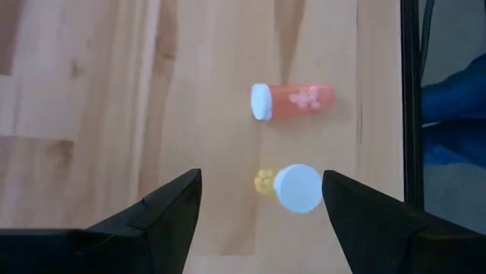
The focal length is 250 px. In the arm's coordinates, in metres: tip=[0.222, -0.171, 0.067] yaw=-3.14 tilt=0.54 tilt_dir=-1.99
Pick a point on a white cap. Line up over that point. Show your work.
White cap: at (298, 185)
Where the gripper would land: (231, 178)
Error right in the picture ~ 0.021 m
Error up in the picture ~ -0.002 m
Picture right, in the arm's axes = (cos(yaw), sin(yaw)) = (cos(-3.14), sin(-3.14)) = (-1.000, -0.002)
Picture up, in the arm's axes = (-sin(yaw), cos(yaw)) = (0.002, -1.000)
Move = error right * picture right + error up * picture up = 0.021 * (-1.000, -0.002) + (-0.002) * (0.002, -1.000) = (-0.021, 0.002) m
New position = tip + move = (0.222, -0.171) + (-0.021, 0.002) = (0.201, -0.169) m
Distance to move = sqrt((-0.021)**2 + 0.002**2) = 0.021 m
Lined up already (within 0.02 m)? 0.021 >= 0.02, so no
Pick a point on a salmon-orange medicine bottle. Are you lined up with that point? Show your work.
Salmon-orange medicine bottle: at (287, 101)
Where the gripper would land: (231, 178)
Error right in the picture ~ 0.045 m
Error up in the picture ~ 0.064 m
Picture right, in the arm's axes = (cos(yaw), sin(yaw)) = (cos(-3.14), sin(-3.14)) = (-1.000, -0.002)
Picture up, in the arm's axes = (-sin(yaw), cos(yaw)) = (0.002, -1.000)
Move = error right * picture right + error up * picture up = 0.045 * (-1.000, -0.002) + 0.064 * (0.002, -1.000) = (-0.045, -0.064) m
New position = tip + move = (0.222, -0.171) + (-0.045, -0.064) = (0.177, -0.235) m
Distance to move = sqrt((-0.045)**2 + (-0.064)**2) = 0.078 m
Lined up (within 0.02 m)? 0.078 >= 0.02, so no
